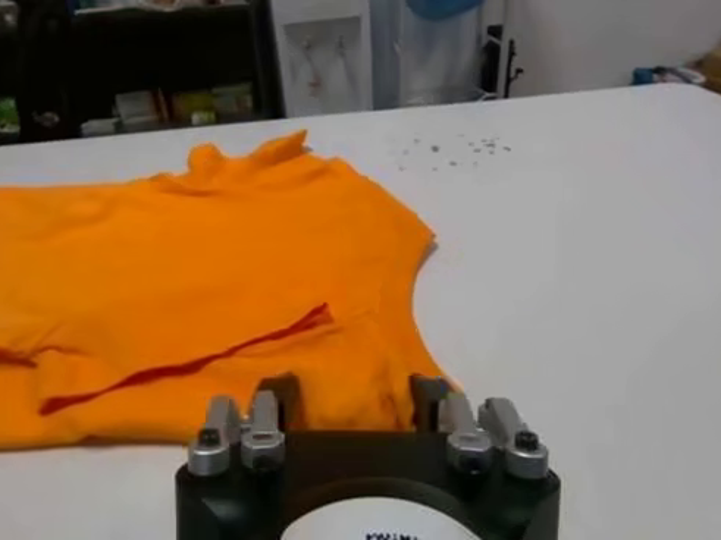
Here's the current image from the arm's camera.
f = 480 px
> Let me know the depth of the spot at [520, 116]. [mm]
about 559 mm
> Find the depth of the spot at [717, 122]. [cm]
about 50.1 cm
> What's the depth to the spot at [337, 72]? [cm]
about 158.0 cm
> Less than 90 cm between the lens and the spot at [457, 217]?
yes
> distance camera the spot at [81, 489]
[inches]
about 7.9 in
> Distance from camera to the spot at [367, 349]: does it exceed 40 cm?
no
